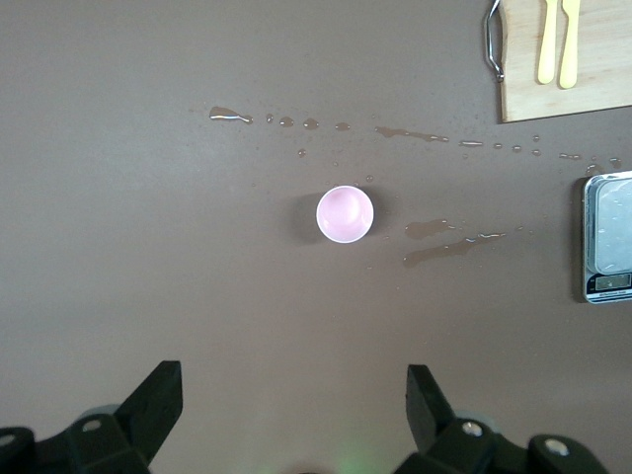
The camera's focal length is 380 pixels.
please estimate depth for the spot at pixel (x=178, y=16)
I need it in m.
0.538
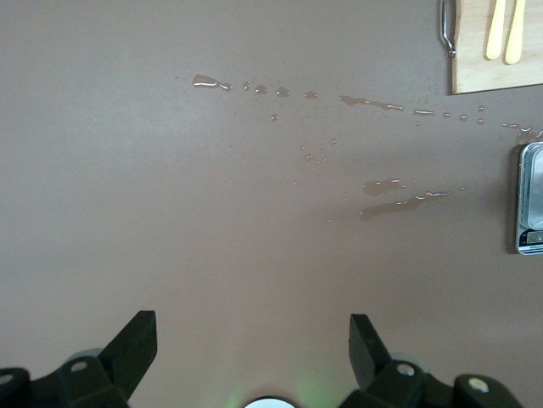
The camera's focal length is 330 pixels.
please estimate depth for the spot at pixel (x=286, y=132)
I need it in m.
0.566
